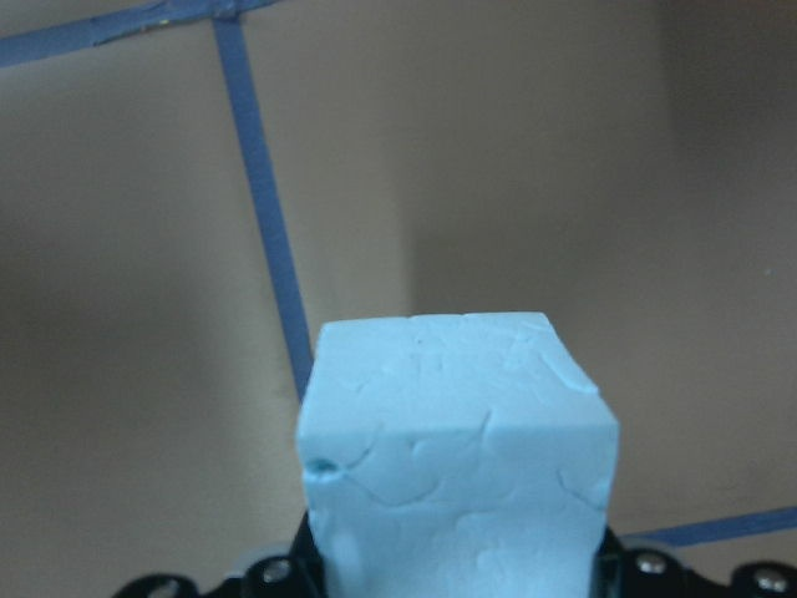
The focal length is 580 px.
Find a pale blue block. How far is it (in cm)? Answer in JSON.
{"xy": [457, 439], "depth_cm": 11.1}
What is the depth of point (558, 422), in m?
0.111
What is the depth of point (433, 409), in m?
0.117
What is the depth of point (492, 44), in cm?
20.7
